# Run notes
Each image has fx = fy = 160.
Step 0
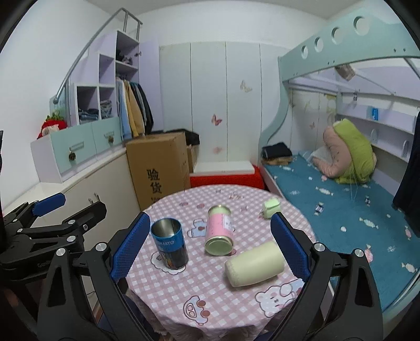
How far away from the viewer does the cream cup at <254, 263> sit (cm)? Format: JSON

{"value_cm": 25}

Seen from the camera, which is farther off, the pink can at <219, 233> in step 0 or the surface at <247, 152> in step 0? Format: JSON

{"value": "surface at <247, 152> in step 0"}

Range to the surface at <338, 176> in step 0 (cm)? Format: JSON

{"value_cm": 117}

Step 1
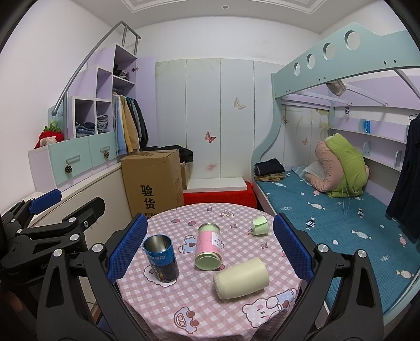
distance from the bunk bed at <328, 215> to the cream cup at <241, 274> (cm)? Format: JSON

{"value_cm": 108}

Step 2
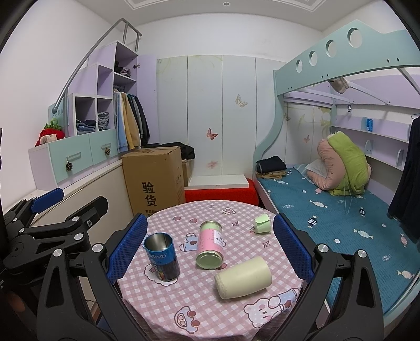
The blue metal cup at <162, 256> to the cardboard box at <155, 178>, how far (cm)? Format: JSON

{"value_cm": 100}

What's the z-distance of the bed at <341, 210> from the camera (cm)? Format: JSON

{"value_cm": 93}

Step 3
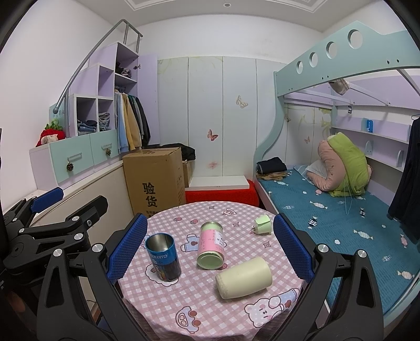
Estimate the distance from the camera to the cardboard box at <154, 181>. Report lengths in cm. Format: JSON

{"value_cm": 123}

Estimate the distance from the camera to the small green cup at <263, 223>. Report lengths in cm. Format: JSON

{"value_cm": 46}

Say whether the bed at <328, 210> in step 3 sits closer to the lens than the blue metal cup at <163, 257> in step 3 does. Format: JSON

{"value": false}

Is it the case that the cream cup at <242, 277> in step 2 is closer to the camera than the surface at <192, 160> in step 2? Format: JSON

{"value": true}

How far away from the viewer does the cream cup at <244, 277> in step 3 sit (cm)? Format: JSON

{"value_cm": 26}

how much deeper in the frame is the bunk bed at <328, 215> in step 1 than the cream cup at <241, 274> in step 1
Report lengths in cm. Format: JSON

{"value_cm": 67}

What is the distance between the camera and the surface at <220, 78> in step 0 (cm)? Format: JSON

{"value_cm": 160}

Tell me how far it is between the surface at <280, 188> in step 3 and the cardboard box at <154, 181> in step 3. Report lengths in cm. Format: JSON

{"value_cm": 115}

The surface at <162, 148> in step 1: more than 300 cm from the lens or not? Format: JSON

{"value": false}

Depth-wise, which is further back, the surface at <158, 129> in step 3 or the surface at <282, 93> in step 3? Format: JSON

{"value": "surface at <158, 129> in step 3"}

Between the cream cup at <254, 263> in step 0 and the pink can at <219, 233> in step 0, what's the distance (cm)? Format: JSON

{"value_cm": 11}

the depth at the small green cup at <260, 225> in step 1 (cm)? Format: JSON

{"value_cm": 46}

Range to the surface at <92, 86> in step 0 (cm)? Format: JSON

{"value_cm": 83}

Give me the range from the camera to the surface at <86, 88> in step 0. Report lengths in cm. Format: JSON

{"value_cm": 81}

